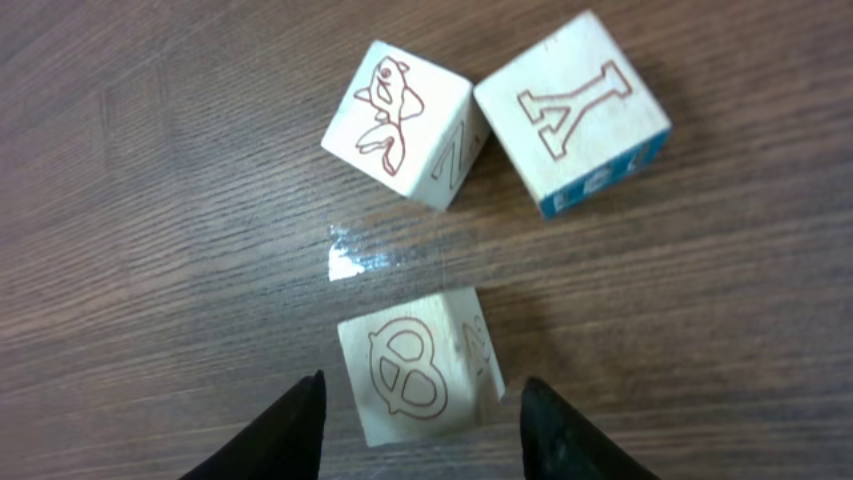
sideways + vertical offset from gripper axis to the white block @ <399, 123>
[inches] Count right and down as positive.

[-0.2, -2.1]

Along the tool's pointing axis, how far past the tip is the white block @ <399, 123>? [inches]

1.3

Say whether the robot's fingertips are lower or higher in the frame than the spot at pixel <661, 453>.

Higher

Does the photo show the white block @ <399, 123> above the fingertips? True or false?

True

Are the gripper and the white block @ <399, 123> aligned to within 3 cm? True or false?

False

